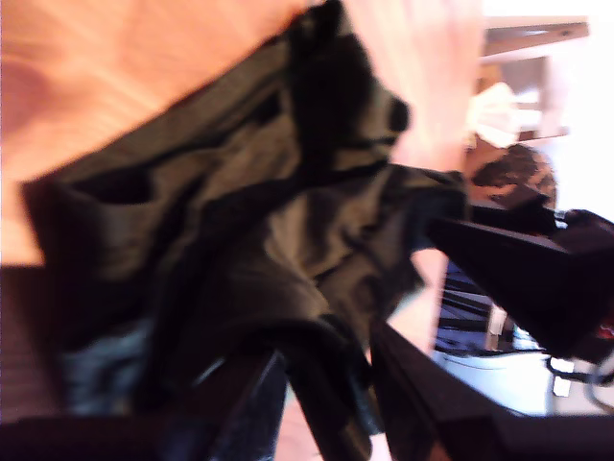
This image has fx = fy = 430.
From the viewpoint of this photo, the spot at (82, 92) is 111 mm away.
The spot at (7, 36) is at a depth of 93 mm.
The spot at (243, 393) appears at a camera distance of 88 mm.
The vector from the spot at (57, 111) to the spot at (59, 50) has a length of 14 mm.
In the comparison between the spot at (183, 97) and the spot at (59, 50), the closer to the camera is the spot at (59, 50).
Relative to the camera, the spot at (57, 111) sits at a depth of 105 mm.
